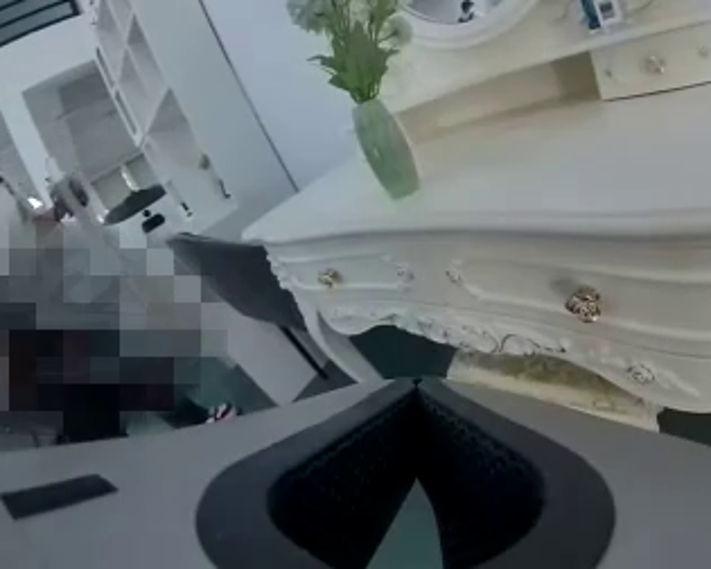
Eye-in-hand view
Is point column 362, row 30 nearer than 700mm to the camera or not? yes
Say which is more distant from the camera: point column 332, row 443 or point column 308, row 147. Point column 308, row 147 is further.
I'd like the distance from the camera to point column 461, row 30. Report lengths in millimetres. About 504mm from the camera.
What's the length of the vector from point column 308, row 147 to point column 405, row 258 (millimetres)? Close to 869mm.
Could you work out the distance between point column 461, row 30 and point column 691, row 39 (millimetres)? Just about 410mm.
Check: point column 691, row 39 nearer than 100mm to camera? no
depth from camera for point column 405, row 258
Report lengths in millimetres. Roughly 445mm.
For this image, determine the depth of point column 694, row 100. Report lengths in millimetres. Maybe 231mm.
